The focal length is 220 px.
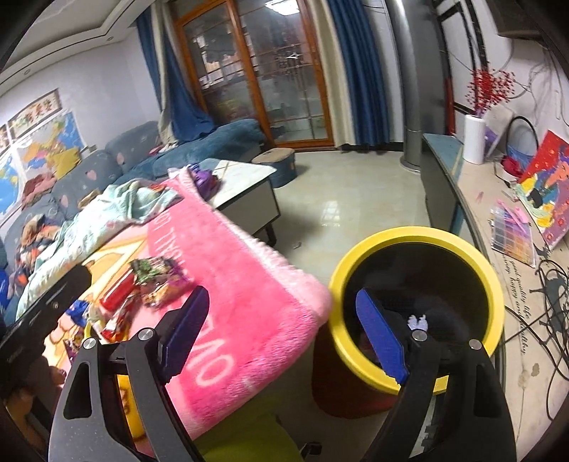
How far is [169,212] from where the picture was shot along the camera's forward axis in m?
0.508

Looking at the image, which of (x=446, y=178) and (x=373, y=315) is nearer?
(x=373, y=315)

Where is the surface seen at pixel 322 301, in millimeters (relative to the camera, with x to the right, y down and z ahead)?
(44, 76, 233)

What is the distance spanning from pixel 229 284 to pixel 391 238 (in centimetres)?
26.5

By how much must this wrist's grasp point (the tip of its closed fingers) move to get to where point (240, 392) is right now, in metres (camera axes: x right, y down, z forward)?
(-0.042, 0.118, 0.039)

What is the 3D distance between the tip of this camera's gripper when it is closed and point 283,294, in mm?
118

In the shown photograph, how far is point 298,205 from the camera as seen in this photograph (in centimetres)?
143.7

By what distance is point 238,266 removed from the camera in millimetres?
297

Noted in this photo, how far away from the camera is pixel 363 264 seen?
334mm

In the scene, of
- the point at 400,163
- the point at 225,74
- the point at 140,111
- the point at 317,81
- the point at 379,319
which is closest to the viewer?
the point at 379,319

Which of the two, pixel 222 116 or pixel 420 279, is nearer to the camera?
pixel 420 279

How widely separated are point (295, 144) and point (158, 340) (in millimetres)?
2502

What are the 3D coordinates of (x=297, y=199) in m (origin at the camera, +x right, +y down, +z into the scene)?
(0.106, -0.237, 1.503)

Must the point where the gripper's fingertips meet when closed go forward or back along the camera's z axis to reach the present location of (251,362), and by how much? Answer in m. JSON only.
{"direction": "forward", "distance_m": 0.056}

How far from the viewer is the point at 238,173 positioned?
966mm

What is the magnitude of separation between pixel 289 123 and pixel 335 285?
2437mm

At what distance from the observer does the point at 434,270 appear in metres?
0.326

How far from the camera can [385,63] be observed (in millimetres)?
1300

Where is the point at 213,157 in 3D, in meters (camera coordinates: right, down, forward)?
(-0.555, -0.618, 1.629)

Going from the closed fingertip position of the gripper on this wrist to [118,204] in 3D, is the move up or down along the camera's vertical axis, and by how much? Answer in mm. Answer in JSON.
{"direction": "up", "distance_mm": 120}

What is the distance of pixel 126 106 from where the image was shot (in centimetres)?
220.9

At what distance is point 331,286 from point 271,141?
2.464 meters

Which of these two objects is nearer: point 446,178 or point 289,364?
point 289,364

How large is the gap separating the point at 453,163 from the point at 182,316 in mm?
957

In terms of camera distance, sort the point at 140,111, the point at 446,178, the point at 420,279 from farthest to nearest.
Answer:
1. the point at 140,111
2. the point at 446,178
3. the point at 420,279

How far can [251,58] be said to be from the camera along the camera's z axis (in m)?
1.849

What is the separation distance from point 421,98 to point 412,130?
0.923 ft
